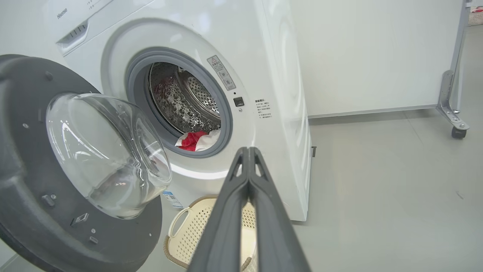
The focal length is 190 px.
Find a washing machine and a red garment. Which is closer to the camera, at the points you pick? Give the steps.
Washing machine: pixel (195, 59), depth ≈ 39.5 cm
Red garment: pixel (188, 142), depth ≈ 60.5 cm
Comparison: 39.5 < 60.5
Answer: washing machine
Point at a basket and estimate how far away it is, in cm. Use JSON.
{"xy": [182, 240], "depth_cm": 59.0}
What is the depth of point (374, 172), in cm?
69.0
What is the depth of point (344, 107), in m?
0.912
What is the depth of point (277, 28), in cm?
39.0
